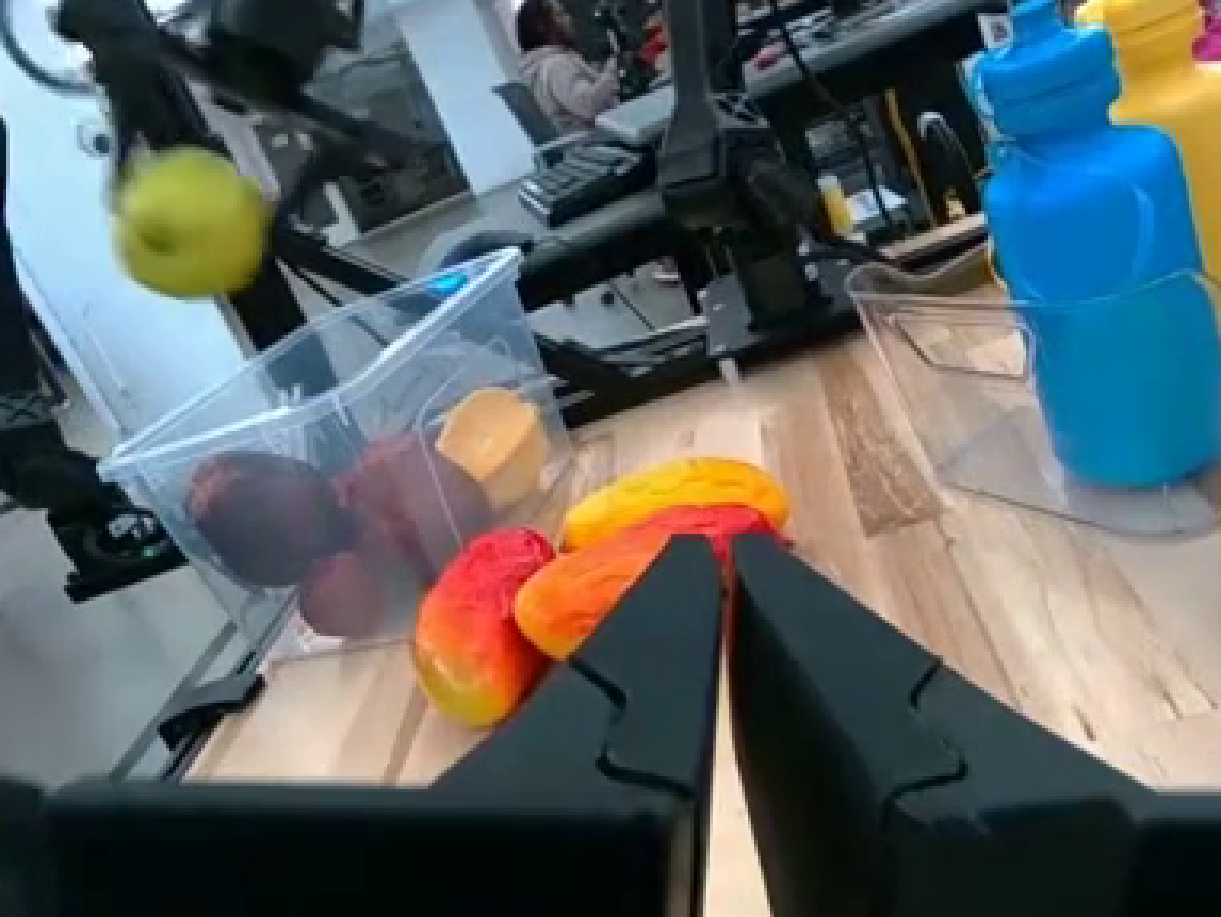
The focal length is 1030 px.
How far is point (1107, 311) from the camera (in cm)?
38.3
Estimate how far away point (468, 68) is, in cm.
501.6
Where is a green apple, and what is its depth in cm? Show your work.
Pixel: (196, 225)
Endpoints: (193, 148), (193, 298)
Size in pixels = 298 - 148 = 150 px
Physical size: about 8.4 cm
Distance = focal length * physical size / size in pixels = 1030 * 8.4 / 150 = 57.7 cm
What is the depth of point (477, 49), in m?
5.003
